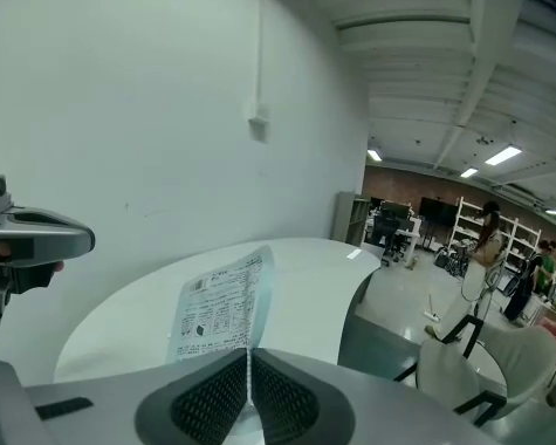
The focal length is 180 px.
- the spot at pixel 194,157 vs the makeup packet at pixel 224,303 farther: the spot at pixel 194,157
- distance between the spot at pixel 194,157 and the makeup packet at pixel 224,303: 593 millimeters
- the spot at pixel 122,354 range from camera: 178 millimeters
